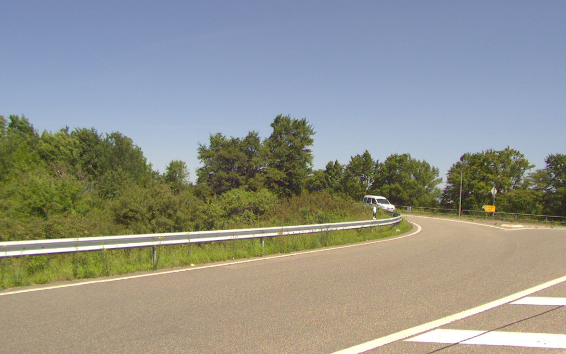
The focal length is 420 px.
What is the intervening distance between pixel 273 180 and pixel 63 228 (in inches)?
1175

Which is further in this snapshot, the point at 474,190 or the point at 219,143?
the point at 474,190

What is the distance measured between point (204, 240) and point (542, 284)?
930 centimetres

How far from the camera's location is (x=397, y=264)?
10.1 metres

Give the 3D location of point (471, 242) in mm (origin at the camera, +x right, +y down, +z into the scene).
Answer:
(6538, 2198, 15317)

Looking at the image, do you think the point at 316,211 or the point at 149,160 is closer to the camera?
the point at 316,211

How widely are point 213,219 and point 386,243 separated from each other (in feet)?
19.8

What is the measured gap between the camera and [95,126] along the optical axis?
234 feet

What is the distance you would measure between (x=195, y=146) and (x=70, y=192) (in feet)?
57.7

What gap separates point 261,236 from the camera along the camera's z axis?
13.2 m

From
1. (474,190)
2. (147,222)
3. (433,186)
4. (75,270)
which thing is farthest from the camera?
(433,186)

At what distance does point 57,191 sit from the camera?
91.9ft

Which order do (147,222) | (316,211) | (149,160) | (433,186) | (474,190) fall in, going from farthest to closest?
(149,160) > (433,186) > (474,190) > (316,211) > (147,222)

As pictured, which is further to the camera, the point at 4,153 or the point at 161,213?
the point at 4,153

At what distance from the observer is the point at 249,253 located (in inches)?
468

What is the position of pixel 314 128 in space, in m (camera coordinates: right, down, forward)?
(3.46, -5.13, 48.19)

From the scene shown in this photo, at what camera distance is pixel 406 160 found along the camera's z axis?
64306 mm

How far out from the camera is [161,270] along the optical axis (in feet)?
28.7

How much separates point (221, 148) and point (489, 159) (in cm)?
3572

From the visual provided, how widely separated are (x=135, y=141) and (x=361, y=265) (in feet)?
235

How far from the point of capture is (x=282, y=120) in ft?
152

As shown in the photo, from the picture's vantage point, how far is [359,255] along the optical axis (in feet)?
37.7

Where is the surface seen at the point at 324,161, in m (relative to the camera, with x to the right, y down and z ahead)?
(7.57, -2.70, 79.72)
